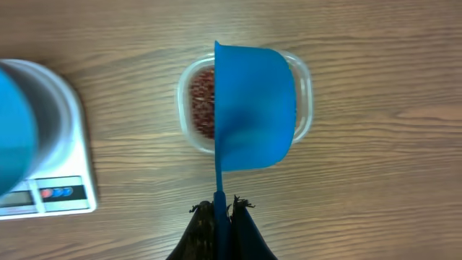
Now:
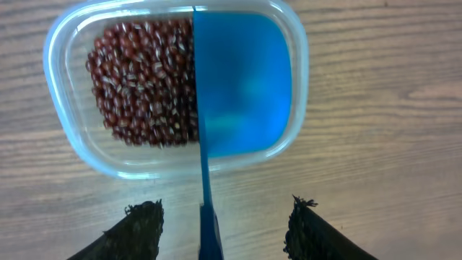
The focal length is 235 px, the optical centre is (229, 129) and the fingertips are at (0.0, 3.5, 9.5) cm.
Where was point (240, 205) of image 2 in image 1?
[274, 197]
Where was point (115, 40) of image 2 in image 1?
[206, 77]
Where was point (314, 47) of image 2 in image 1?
[320, 82]
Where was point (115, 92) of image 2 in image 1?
[202, 105]
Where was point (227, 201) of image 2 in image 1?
[264, 193]
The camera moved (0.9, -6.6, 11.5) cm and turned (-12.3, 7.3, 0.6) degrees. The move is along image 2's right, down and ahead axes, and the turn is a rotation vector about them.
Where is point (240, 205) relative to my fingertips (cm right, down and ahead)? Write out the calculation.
In image 1: (274, 197)
Lens distortion: small
Corrected for the turn = (274, 197) rotated by (12.3, -7.3, -0.6) degrees = (243, 144)
Parallax in y = 144 - 205 = -61 px
Pixels from centre = 144 - 129 = 15 px
Depth = (focal length * move down - pixels from centre * move ahead) / parallax = (235 * (-6.6) - 15 * 11.5) / (-61) = (-1551 - 172.5) / (-61) = -1723.5 / (-61) = 28.3 cm
Right of the camera = (x - centre x) * depth / focal length = (240 - 229) * 28.3 / 235 = 1.3 cm
Down from the camera = (y - centre y) * depth / focal length = (205 - 129) * 28.3 / 235 = 9.2 cm
From the fingertips = (right, down, depth) - fingertips = (1.3, 9.2, 28.3) - (0.0, 3.5, 9.5) = (1.3, 5.7, 18.8) cm
Would closing now pinch that exact spot? no
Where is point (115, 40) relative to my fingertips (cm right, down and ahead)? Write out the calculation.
In image 1: (206, 77)
Lens distortion: small
Corrected for the turn = (206, 77) rotated by (12.3, -7.3, -0.6) degrees = (171, 19)
Parallax in x = 171 - 115 = 56 px
Pixels from centre = 171 - 229 = -58 px
Depth = (focal length * move right - pixels from centre * move ahead) / parallax = (235 * 0.9 - (-58) * 11.5) / 56 = (211.5 - (-667)) / 56 = 878.5 / 56 = 15.7 cm
Right of the camera = (x - centre x) * depth / focal length = (115 - 229) * 15.7 / 235 = -7.6 cm
Down from the camera = (y - centre y) * depth / focal length = (40 - 129) * 15.7 / 235 = -5.9 cm
From the fingertips = (right, down, depth) - fingertips = (-7.6, -5.9, 15.7) - (0.0, 3.5, 9.5) = (-7.6, -9.4, 6.2) cm
Would closing now pinch that exact spot? no
